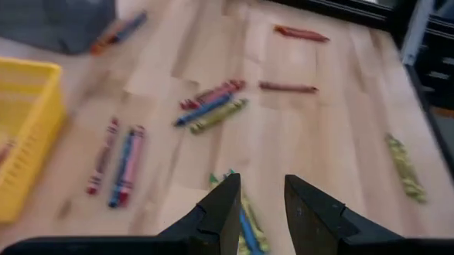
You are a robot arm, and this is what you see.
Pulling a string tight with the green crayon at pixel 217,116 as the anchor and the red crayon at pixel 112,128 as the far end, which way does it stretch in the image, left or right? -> left
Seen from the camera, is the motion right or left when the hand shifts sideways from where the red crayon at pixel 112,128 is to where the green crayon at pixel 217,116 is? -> right
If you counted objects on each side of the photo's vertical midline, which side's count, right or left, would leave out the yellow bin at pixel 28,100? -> right
